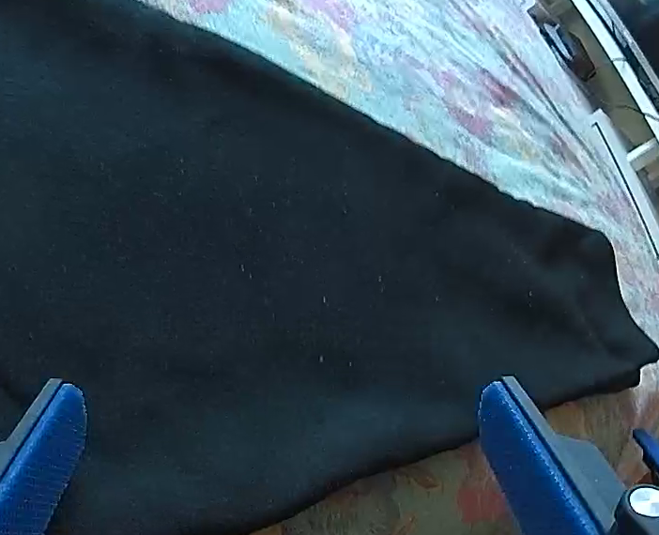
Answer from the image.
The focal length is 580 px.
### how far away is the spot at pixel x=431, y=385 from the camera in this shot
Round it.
The camera is 24 centimeters from the spot at pixel x=431, y=385.

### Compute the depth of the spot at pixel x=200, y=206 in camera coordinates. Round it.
It's 18 centimeters away.

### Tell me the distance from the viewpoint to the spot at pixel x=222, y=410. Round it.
Its depth is about 16 centimeters.

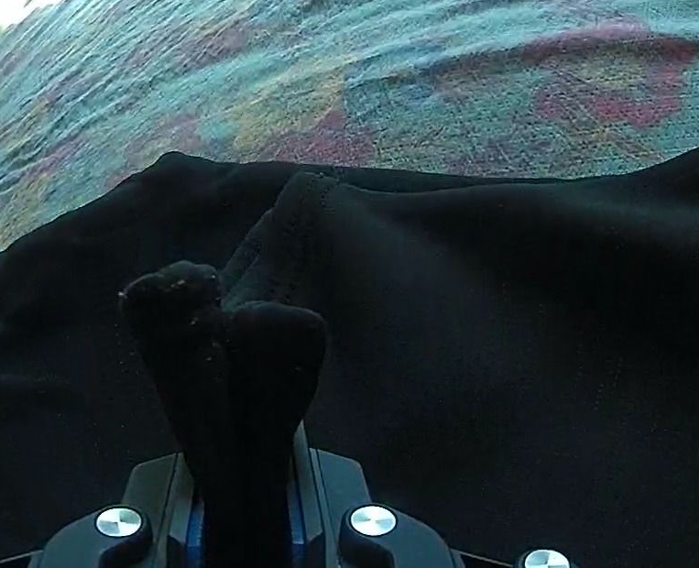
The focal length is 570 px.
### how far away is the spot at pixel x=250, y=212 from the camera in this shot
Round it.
The camera is 24 centimeters from the spot at pixel x=250, y=212.

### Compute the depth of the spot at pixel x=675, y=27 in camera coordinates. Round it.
It's 22 centimeters away.

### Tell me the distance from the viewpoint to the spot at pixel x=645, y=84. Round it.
Its depth is about 21 centimeters.

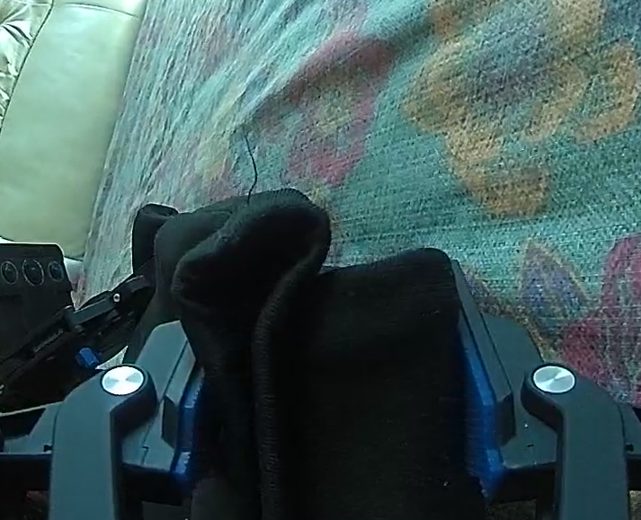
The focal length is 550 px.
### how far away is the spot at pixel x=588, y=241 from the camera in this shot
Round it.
The camera is 11 centimeters from the spot at pixel x=588, y=241.

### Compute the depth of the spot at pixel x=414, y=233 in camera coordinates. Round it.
It's 17 centimeters away.

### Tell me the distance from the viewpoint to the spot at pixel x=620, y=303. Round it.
Its depth is about 10 centimeters.

